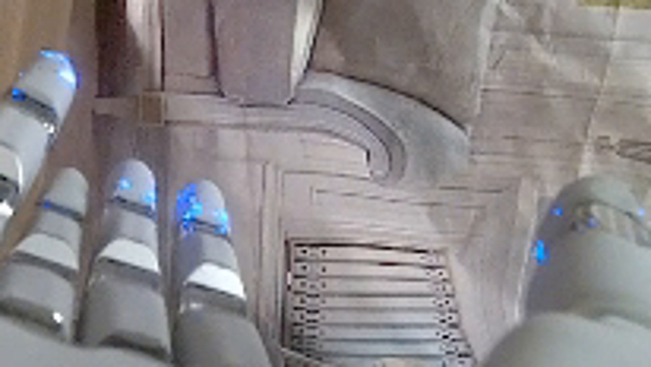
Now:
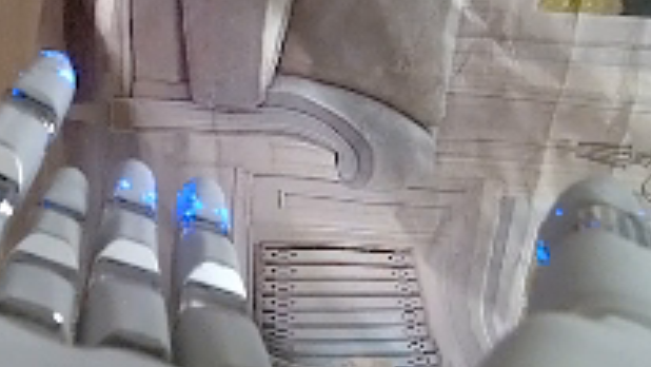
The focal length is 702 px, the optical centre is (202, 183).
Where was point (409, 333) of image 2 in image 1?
[442, 335]
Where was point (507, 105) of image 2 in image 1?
[544, 102]
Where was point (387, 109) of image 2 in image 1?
[420, 106]
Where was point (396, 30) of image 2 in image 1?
[430, 25]
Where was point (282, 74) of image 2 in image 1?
[314, 70]
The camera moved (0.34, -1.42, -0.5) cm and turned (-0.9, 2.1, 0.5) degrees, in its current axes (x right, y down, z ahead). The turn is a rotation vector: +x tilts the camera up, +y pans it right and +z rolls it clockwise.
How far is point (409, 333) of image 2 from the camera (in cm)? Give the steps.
In image 1: (442, 335)
Lens distortion: small, but non-square pixels can throw off triangulation
Depth by eye ≈ 66.6 cm
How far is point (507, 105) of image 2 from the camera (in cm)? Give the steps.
In image 1: (544, 102)
Lens distortion: small, but non-square pixels can throw off triangulation
Depth by eye ≈ 65.3 cm
